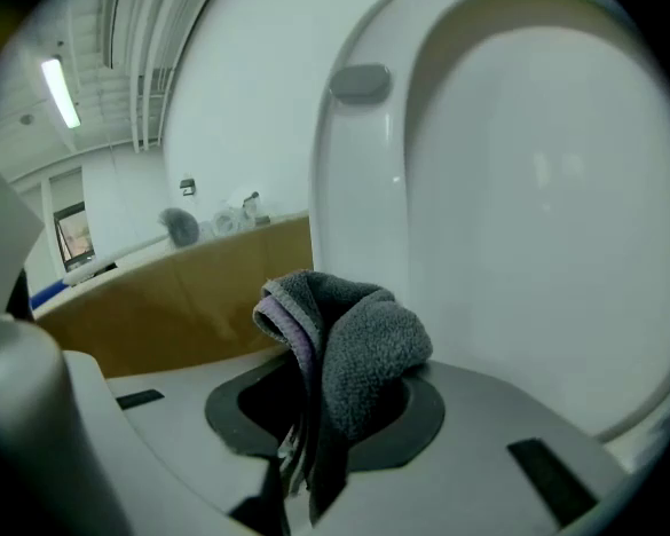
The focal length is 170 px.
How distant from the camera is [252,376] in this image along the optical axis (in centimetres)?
6.2

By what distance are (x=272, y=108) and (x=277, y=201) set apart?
27.8 centimetres

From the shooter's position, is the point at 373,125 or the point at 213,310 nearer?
the point at 373,125

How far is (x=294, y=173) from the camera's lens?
15.69 inches

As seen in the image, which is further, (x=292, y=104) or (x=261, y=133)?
(x=261, y=133)

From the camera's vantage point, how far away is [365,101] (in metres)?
0.073

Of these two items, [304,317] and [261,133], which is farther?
[261,133]

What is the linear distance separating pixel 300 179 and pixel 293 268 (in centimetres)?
28.0

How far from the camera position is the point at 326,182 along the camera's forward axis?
0.344 feet

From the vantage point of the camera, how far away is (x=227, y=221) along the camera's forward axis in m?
0.332

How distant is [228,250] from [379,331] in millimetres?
165

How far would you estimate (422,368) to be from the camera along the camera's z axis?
6.9 centimetres

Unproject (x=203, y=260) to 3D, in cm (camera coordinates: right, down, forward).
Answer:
(-12.8, -0.6, 14.4)

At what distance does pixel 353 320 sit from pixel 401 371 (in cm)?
3.1

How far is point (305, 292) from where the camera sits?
8.6 cm

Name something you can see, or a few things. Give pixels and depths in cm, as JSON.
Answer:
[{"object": "grey cloth", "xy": [353, 347], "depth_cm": 7.0}]

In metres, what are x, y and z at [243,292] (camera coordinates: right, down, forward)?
(-0.102, 0.028, 0.179)

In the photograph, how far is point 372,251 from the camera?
0.103 metres
